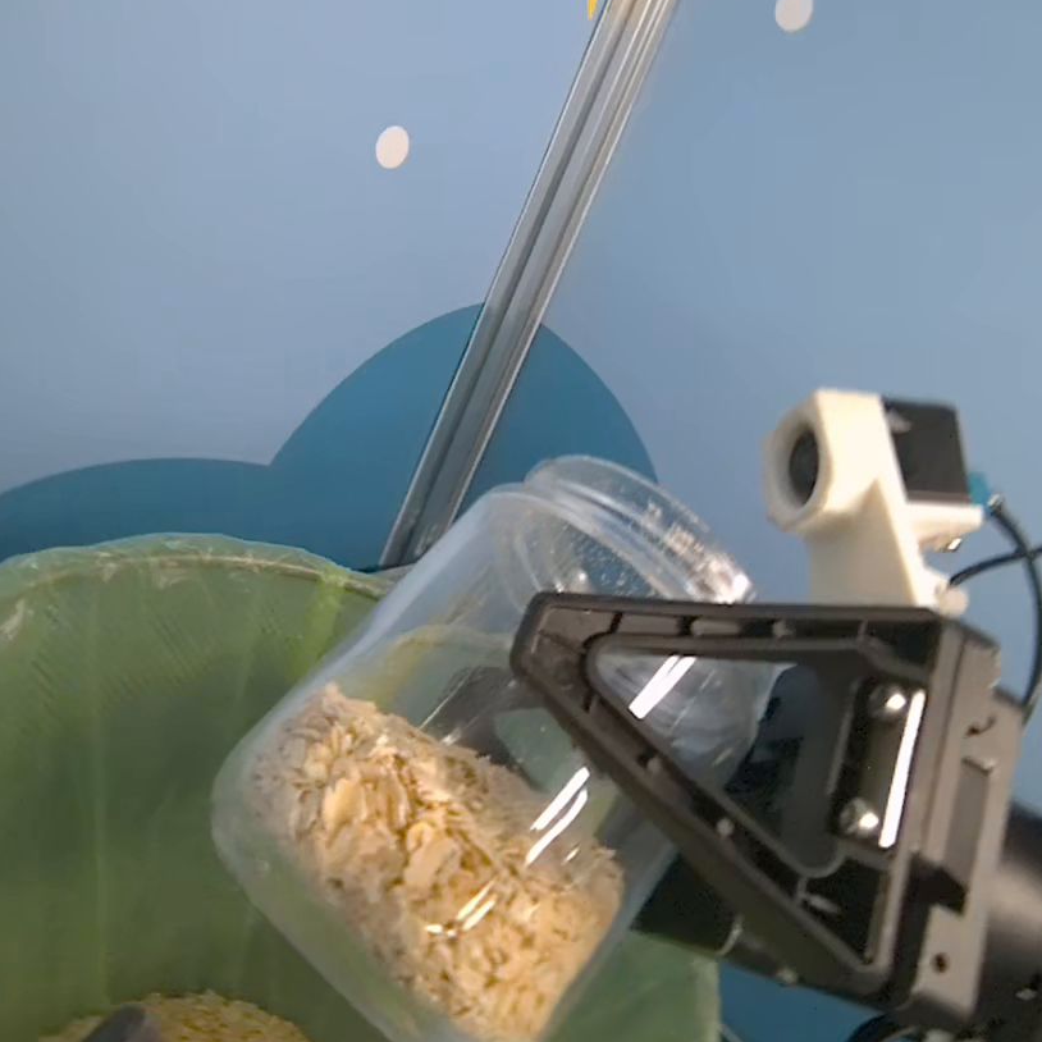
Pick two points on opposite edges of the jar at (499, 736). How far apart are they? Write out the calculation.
Actual span ≈ 7.5 cm
Edge pixels: (371, 614), (655, 884)
Span in pixels = √((655 - 371)² + (884 - 614)²) = 392 px
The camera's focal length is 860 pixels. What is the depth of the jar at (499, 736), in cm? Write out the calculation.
Distance from the camera = focal length × actual span / span in pixels = 860 × 7.5 / 392 = 16.5 cm
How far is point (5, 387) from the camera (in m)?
0.412
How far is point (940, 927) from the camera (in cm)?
14.5
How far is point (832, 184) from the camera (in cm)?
54.9
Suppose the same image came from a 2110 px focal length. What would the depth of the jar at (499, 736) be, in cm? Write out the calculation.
Distance from the camera = focal length × actual span / span in pixels = 2110 × 7.5 / 392 = 40.4 cm
